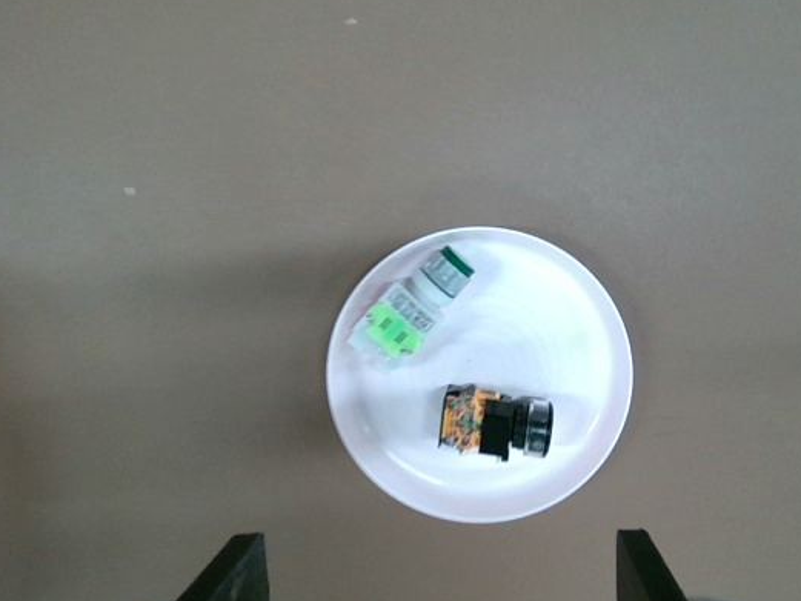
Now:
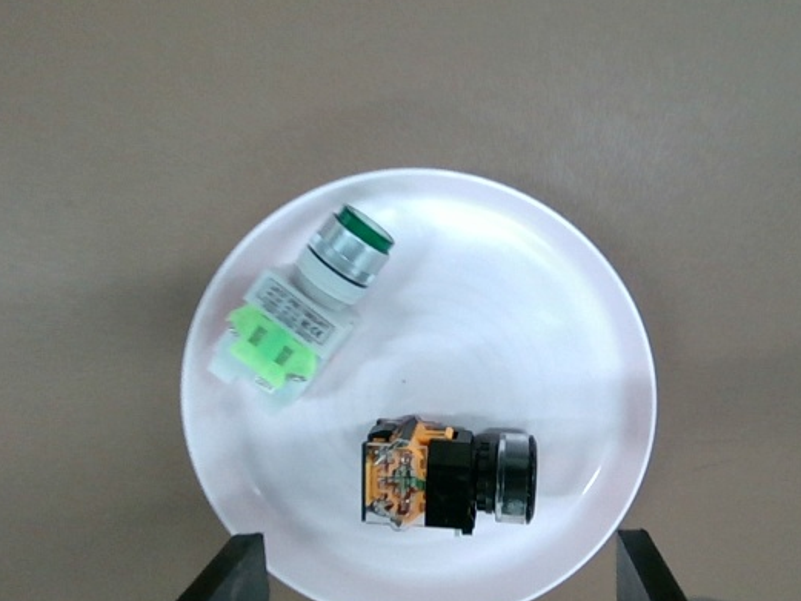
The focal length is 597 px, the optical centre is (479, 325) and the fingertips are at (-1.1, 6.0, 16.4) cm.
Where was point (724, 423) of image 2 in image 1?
[676, 406]
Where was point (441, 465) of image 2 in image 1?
[492, 415]
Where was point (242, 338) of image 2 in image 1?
[375, 324]
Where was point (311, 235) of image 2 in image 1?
[421, 261]
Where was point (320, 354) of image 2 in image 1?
[424, 338]
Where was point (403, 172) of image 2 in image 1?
[484, 229]
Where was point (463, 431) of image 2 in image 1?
[506, 395]
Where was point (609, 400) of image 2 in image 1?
[601, 384]
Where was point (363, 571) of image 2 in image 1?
[435, 482]
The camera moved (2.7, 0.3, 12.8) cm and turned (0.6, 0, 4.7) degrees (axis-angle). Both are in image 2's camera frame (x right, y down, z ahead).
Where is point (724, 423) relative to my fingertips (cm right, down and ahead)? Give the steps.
Same point in image 1: (676, 406)
Lens distortion: small
With the camera's turn undone = (676, 406) rotated by (-0.6, 0, -4.7) degrees = (683, 396)
Parallax in x = 683 - 724 = -41 px
Pixels from centre = 683 - 479 = 204 px
Depth = (focal length * move right - pixels from centre * move ahead) / parallax = (597 * 2.7 - 204 * 12.8) / (-41) = (1611.9 - 2611.2) / (-41) = -999.3 / (-41) = 24.4 cm
Right of the camera = (x - centre x) * depth / focal length = (724 - 479) * 24.4 / 597 = 10.0 cm
Down from the camera = (y - centre y) * depth / focal length = (423 - 325) * 24.4 / 597 = 4.0 cm
From the fingertips = (right, down, depth) - fingertips = (10.0, 4.0, 24.4) - (-1.1, 6.0, 16.4) = (11.1, -2.0, 8.0) cm
Between the fingers? no
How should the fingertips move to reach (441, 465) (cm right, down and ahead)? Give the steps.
Same point in image 1: (492, 415)
Lens distortion: small
With the camera's turn undone = (492, 415) rotated by (-0.6, 0, -4.7) degrees = (500, 420)
Parallax in x = 500 - 441 = 59 px
Pixels from centre = 500 - 479 = 21 px
Depth = (focal length * move right - pixels from centre * move ahead) / parallax = (597 * 2.7 - 21 * 12.8) / 59 = (1611.9 - 268.8) / 59 = 1343.1 / 59 = 22.8 cm
Right of the camera = (x - centre x) * depth / focal length = (441 - 479) * 22.8 / 597 = -1.5 cm
Down from the camera = (y - centre y) * depth / focal length = (465 - 325) * 22.8 / 597 = 5.3 cm
From the fingertips = (right, down, depth) - fingertips = (-1.5, 5.3, 22.8) - (-1.1, 6.0, 16.4) = (-0.4, -0.7, 6.4) cm
Between the fingers? no
